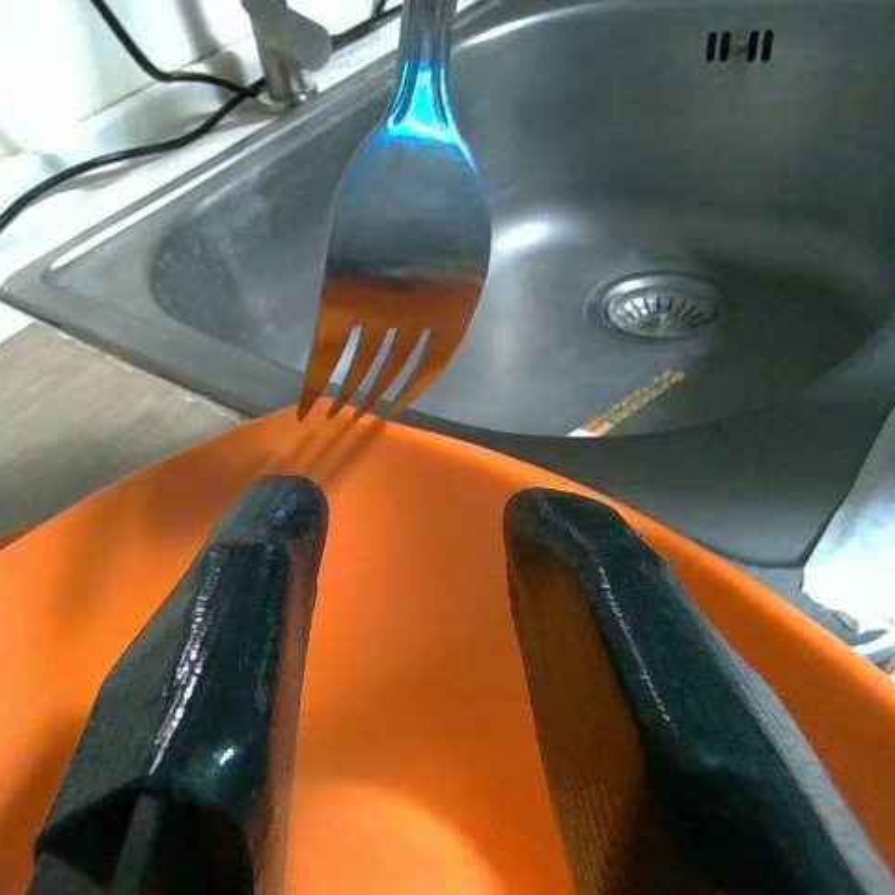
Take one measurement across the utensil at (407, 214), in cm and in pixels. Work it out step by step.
Real size ≈ 2.8 cm
Edges: (333, 202), (490, 229)
Size in pixels = √((490 - 333)² + (229 - 202)²) = 159 px
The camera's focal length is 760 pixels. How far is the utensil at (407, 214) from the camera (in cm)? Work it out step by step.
Distance from the camera = focal length · real size / size in pixels = 760 · 2.8 / 159 = 13.4 cm
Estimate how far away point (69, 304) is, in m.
0.384
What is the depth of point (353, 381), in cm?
14.7
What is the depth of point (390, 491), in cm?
16.4
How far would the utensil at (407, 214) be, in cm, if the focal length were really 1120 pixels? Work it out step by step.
Distance from the camera = focal length · real size / size in pixels = 1120 · 2.8 / 159 = 19.7 cm
